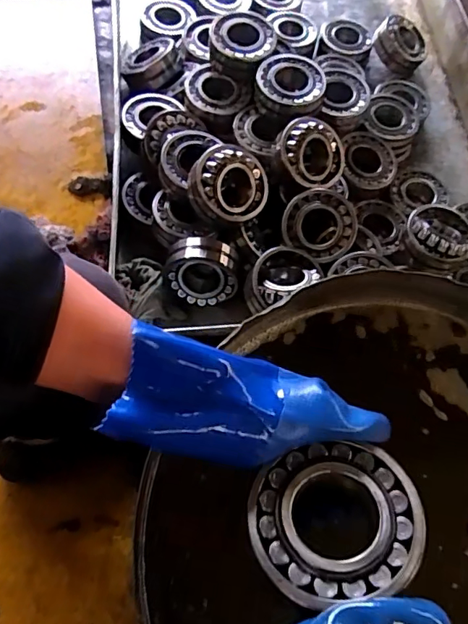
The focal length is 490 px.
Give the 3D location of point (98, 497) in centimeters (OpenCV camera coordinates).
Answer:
(-20.1, 27.6, 72.8)

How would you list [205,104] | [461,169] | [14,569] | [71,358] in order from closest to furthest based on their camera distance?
1. [71,358]
2. [14,569]
3. [205,104]
4. [461,169]

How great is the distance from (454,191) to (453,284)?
1.251 feet

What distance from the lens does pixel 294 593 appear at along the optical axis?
0.957 feet

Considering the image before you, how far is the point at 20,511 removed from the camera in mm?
717

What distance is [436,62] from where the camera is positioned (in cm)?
95.2

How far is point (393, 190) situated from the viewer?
31.82 inches

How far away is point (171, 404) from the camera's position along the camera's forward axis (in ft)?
1.037

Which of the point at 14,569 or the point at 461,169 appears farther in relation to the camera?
the point at 461,169

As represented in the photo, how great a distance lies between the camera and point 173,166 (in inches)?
27.32

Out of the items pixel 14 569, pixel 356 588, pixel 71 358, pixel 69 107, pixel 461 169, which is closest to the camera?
pixel 356 588

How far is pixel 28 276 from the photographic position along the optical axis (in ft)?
1.032

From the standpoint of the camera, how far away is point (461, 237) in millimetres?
739

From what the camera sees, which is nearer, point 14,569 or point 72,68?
point 14,569

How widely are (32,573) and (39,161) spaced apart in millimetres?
703

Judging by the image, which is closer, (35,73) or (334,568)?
(334,568)

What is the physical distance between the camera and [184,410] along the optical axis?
316mm

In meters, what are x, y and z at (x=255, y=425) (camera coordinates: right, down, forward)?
(0.014, 0.074, 0.320)

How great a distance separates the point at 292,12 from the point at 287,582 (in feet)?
3.245

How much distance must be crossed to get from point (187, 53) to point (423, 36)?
0.462 m

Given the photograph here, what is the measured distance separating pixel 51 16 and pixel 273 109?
27.09 inches

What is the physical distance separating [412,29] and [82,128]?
0.648m

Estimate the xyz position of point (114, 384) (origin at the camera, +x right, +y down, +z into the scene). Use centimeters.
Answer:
(-8.0, 4.9, 33.1)
